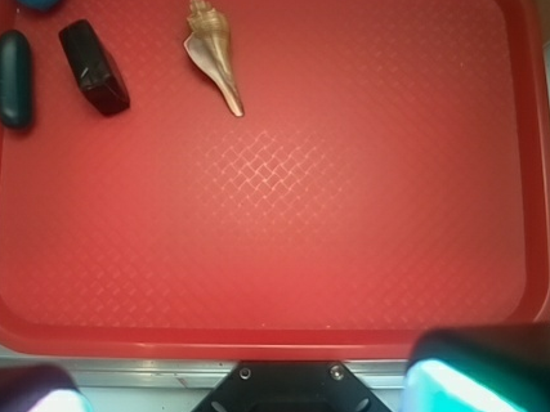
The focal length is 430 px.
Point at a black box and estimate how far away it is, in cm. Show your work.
Position in the image: (93, 67)
Edge pixels: (71, 25), (115, 114)
Size in the image = sqrt((115 - 71)^2 + (114 - 25)^2) = 99 px
Physical size: about 6.1 cm
Distance from the camera = focal length * physical size / size in the image = 430 * 6.1 / 99 = 26.5 cm
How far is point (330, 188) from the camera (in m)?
0.295
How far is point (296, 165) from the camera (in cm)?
29.6
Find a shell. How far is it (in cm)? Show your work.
Position in the image: (214, 54)
Edge pixels: (192, 60), (228, 54)
Size in the image = sqrt((228 - 192)^2 + (60 - 54)^2) = 36 px
Physical size: about 2.6 cm
Distance from the camera = focal length * physical size / size in the image = 430 * 2.6 / 36 = 31.1 cm
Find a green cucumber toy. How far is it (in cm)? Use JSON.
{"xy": [14, 79], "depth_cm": 27.8}
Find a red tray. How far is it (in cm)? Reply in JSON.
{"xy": [260, 263], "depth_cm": 29.1}
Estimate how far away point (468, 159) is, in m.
0.299
